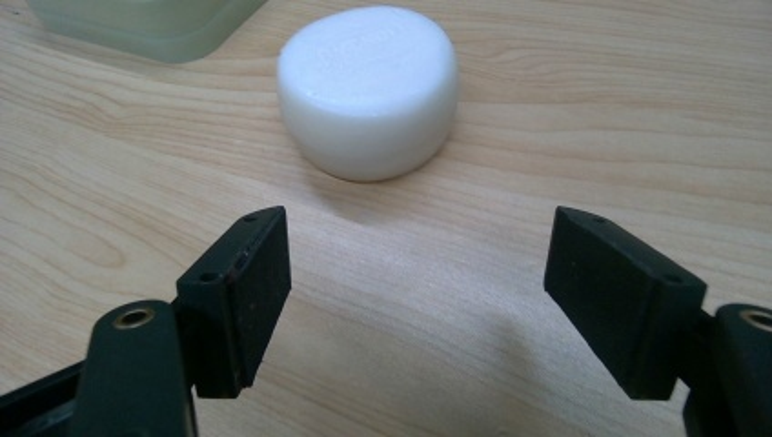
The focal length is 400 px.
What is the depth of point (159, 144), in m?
0.170
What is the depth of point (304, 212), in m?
0.146
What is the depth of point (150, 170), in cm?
16.2
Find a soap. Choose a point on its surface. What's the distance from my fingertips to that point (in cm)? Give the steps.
Where the fingertips would meet: pixel (416, 241), depth ≈ 11.2 cm
Soap: pixel (365, 86), depth ≈ 12.8 cm
Ahead = object depth - fingertip depth = 12.8 - 11.2 = 1.6 cm
Right of the fingertips ≈ -1.5 cm
Down from the fingertips ≈ -4.9 cm
Distance = √(ahead² + right² + down²) = √(1.6² + (-1.5)² + (-4.9)²) = 5.4 cm
